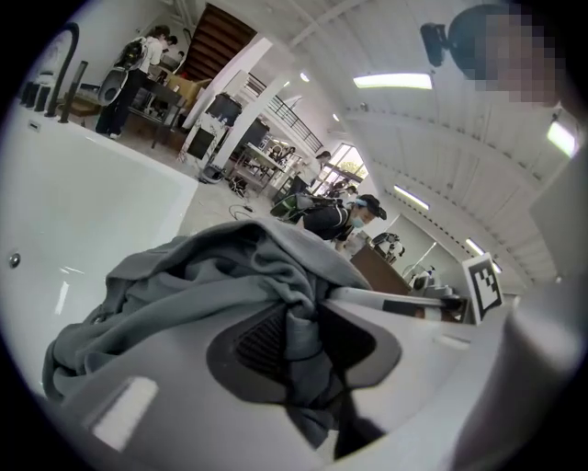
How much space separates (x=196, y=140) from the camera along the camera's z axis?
1.481 meters

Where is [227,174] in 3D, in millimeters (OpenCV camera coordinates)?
(-1359, -1179, 2430)

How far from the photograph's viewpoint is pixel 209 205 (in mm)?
1308

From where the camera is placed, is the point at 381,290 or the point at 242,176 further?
the point at 242,176

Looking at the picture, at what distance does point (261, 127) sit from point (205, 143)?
49.63 inches

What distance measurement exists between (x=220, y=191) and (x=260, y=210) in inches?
27.32

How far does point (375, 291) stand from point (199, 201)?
1.710m

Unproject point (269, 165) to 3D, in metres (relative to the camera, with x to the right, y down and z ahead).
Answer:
(-0.521, -1.333, 2.477)

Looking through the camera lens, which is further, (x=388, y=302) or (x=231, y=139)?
(x=231, y=139)

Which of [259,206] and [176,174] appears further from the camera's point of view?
[259,206]

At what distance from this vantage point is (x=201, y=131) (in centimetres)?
144.2

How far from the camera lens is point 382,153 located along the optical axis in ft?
9.836

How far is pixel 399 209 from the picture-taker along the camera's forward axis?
4.545 meters

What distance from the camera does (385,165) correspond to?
3.388 meters

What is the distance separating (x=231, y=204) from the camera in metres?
1.664

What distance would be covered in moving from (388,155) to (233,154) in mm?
3661

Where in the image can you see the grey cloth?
[275,276]

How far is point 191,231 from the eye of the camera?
35.75 inches
